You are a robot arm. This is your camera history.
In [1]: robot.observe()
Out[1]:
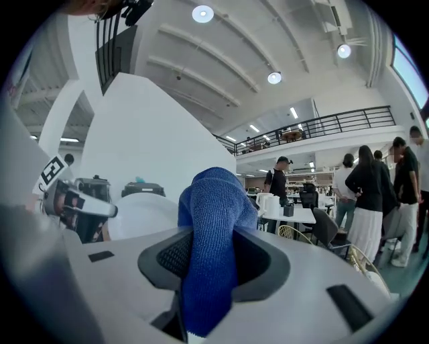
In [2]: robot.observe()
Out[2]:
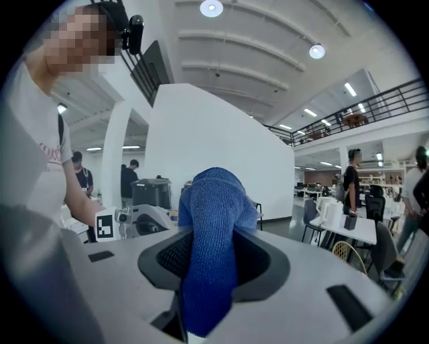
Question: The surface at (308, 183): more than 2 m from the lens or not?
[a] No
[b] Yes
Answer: [b] Yes

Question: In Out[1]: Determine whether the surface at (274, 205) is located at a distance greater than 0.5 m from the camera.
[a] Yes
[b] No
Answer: [a] Yes

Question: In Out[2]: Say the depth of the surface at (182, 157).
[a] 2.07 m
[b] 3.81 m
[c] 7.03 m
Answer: [a] 2.07 m

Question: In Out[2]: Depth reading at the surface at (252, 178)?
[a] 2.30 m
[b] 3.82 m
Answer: [a] 2.30 m

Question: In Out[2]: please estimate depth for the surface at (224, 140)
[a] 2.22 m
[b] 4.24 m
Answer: [a] 2.22 m

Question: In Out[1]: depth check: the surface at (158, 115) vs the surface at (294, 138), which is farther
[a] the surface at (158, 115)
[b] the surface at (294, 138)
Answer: [b] the surface at (294, 138)

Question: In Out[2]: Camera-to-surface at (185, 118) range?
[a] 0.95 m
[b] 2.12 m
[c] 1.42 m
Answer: [b] 2.12 m

